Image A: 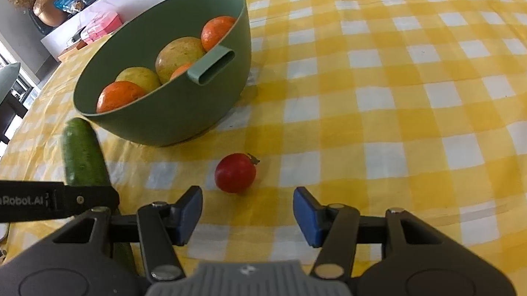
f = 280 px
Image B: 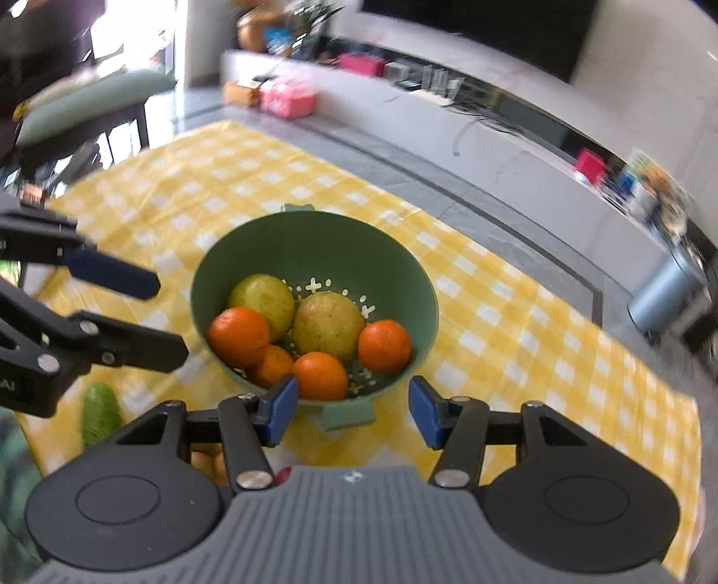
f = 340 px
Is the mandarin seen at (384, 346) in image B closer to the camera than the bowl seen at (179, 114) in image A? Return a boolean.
False
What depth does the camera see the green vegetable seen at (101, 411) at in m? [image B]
0.197 m.
